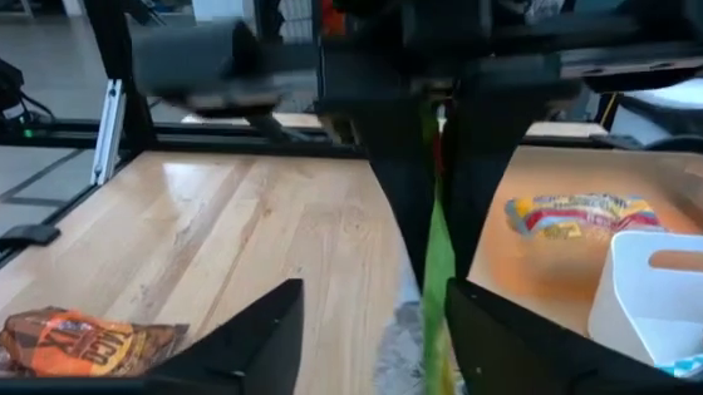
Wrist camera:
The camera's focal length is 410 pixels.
<question>Does the white bin near (x=657, y=305) come after or before the image centre in a right-to-left scan?</question>
<answer>before</answer>
<question>If the robot grabbed at the view's centre and missed the white bin near (x=657, y=305), on which side of the white bin near (x=657, y=305) did that attempt land, left or right?</question>
<answer>left</answer>
<question>As seen from the camera, a string stretched from the brown packet near (x=58, y=341) to the gripper would run in which direction, right or left?</question>
<answer>right</answer>
<question>If this photo were flipped vertically, would the brown packet near (x=58, y=341) appear on the right or left side of the gripper?</question>
<answer>left</answer>
